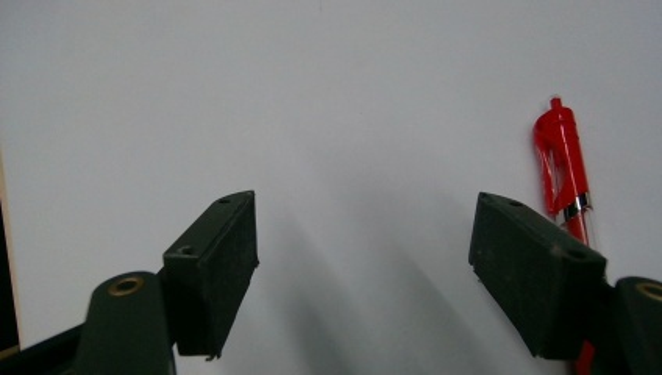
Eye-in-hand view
1. Need depth of the point at (197, 199) from the camera. Answer in inches.
5.9 inches
2. The point at (601, 127) and the point at (166, 82): which is further from the camera?
The point at (166, 82)
3. distance from camera to the point at (487, 150)? Answer in inches.
5.8 inches
4. The point at (330, 222) or the point at (455, 39), farther from camera?
The point at (455, 39)
